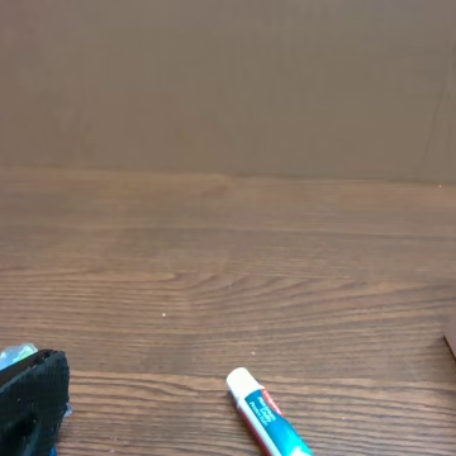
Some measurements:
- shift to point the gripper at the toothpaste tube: right by 0 in, then down by 5 in
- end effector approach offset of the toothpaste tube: 4 in
